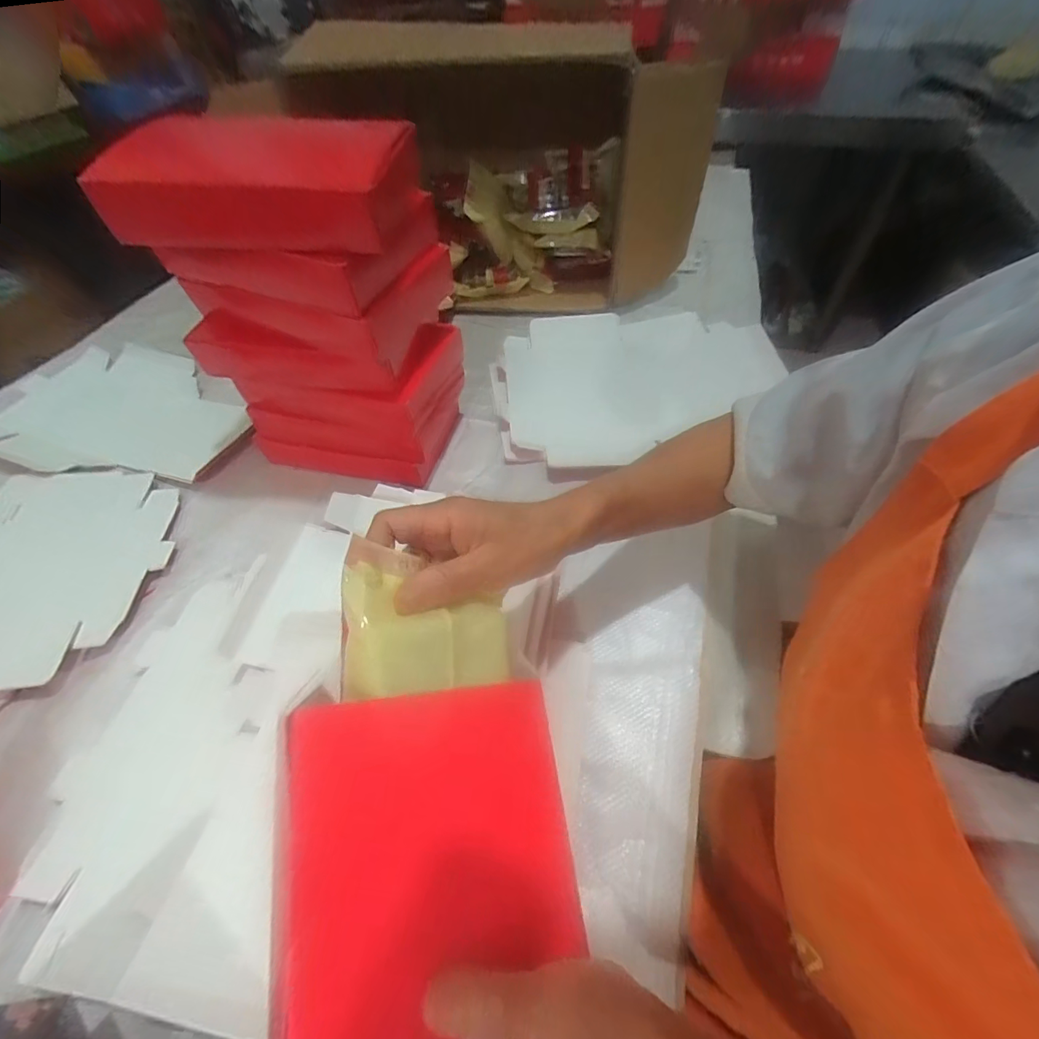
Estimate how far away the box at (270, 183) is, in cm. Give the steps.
Edge pixels: (79, 178), (414, 187)
True size ≈ 24.6 cm
Size in the image = sqrt((414 - 79)^2 + (187 - 178)^2) = 335 px
Focal length ≈ 470 px
Distance = focal length * true size / size in the image = 470 * 24.6 / 335 = 34.5 cm
